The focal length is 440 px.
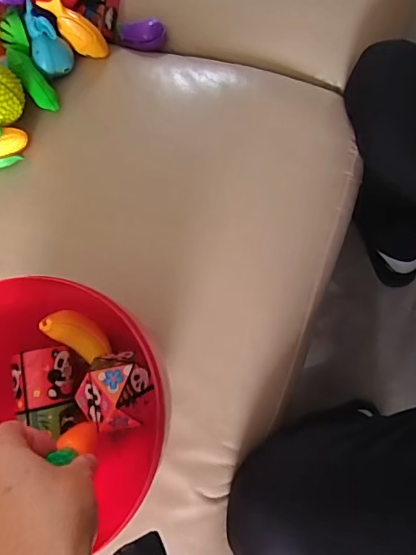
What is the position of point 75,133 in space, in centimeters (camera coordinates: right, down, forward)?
(-16.1, -17.7, 54.1)

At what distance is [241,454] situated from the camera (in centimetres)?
47.2

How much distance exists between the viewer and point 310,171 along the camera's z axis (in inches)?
20.53

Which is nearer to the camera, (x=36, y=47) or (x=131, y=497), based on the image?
(x=131, y=497)

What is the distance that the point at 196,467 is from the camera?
18.05 inches

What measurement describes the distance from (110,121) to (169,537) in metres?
0.46

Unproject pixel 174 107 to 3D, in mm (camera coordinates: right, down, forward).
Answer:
(-41, -212, 539)

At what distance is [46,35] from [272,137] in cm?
29.9

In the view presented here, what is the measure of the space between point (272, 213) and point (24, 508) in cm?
37.6

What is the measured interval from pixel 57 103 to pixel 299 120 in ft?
0.98

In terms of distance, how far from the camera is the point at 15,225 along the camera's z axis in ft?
1.74

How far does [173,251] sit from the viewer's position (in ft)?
1.72

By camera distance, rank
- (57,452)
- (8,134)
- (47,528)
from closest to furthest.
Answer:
1. (47,528)
2. (57,452)
3. (8,134)

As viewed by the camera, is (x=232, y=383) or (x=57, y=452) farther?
(x=232, y=383)

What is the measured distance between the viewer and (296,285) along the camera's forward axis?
19.59 inches

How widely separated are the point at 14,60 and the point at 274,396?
1.591 feet

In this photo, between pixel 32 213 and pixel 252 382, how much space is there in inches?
12.59

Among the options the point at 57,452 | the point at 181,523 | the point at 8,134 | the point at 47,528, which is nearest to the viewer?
the point at 47,528

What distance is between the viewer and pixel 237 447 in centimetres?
47.0

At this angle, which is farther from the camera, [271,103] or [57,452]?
[271,103]

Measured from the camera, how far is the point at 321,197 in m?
0.52

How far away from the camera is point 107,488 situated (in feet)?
1.35

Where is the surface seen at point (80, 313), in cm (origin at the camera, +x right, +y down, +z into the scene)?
(-11.8, 3.2, 42.5)
